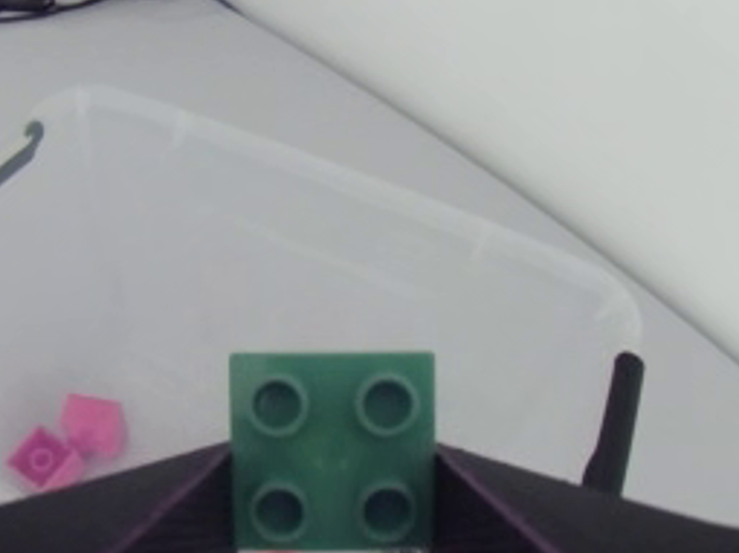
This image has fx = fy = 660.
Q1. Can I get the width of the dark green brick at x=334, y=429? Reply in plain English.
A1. The real-world width of the dark green brick at x=334, y=429 is close to 30 mm.

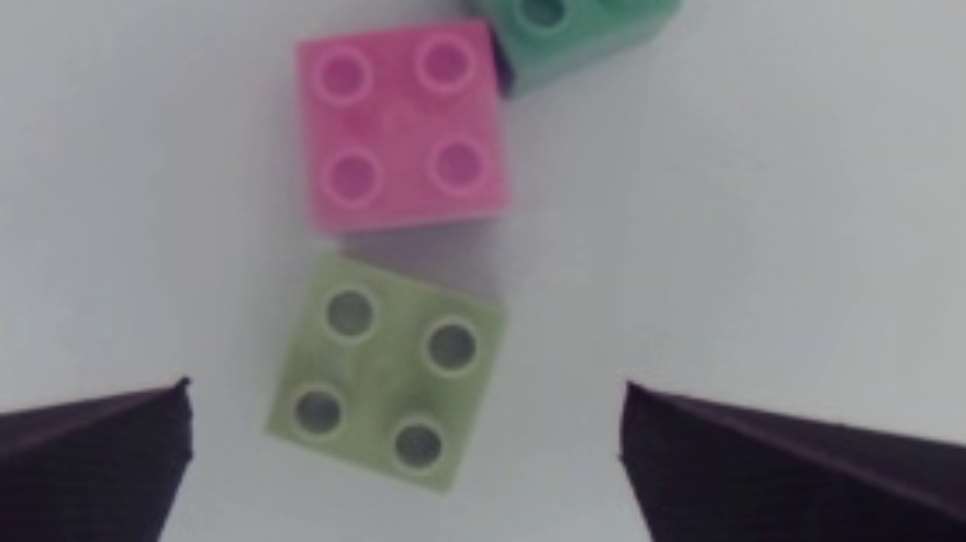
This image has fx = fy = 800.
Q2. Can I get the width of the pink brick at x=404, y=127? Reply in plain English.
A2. The real-world width of the pink brick at x=404, y=127 is close to 31 mm.

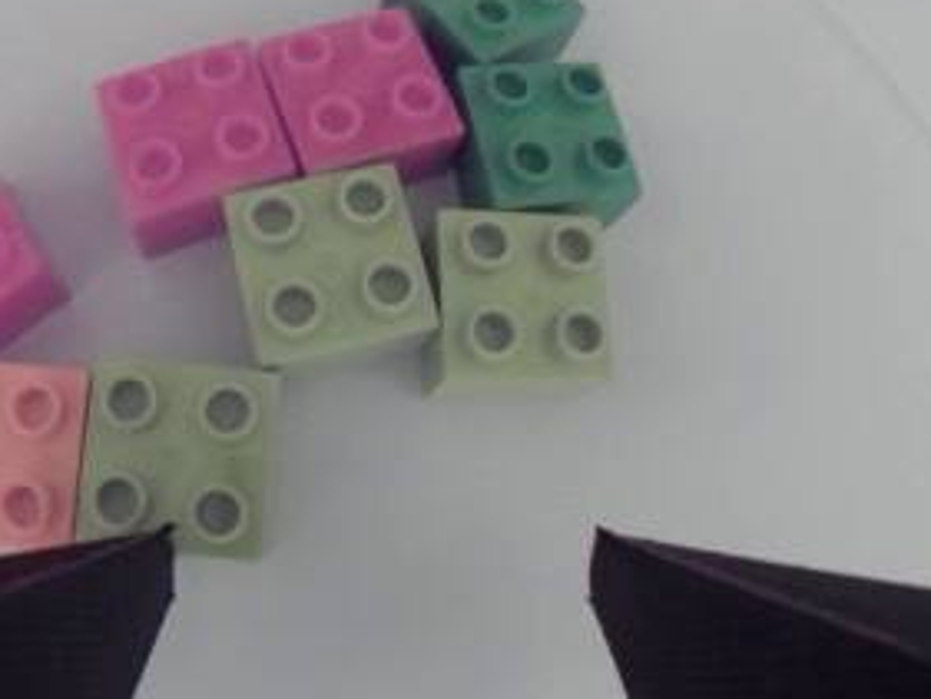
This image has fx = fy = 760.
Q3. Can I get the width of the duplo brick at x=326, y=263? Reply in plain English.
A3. The real-world width of the duplo brick at x=326, y=263 is close to 31 mm.

